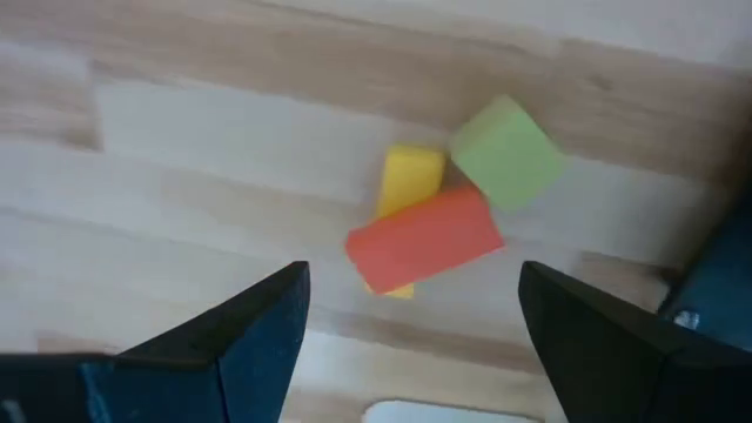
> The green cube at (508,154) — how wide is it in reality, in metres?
Probably around 0.040 m.
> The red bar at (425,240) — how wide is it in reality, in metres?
Probably around 0.031 m.
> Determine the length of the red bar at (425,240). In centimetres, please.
Somewhere around 6.1 cm.
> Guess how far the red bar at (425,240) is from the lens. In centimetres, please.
Maybe 15.9 cm.
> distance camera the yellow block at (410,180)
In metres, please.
Estimated at 0.165 m.
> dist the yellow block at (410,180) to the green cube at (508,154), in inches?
It comes to 1.7 in.
